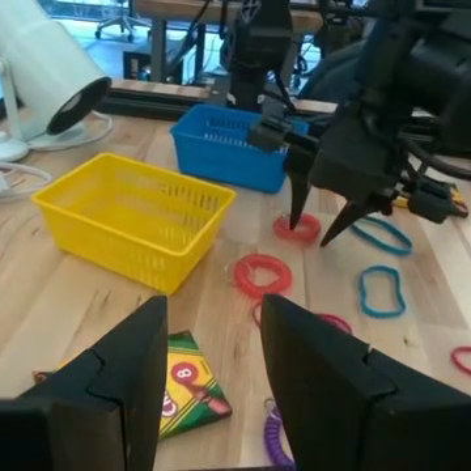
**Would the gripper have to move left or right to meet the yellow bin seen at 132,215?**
left

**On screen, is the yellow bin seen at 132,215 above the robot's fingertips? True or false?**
True.

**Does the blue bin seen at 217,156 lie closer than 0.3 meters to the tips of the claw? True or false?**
false

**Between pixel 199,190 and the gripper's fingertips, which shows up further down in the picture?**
The gripper's fingertips.

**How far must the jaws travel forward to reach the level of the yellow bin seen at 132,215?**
Roughly 333 millimeters.

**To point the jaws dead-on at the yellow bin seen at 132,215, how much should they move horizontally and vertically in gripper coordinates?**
62 millimeters left / 73 millimeters down.

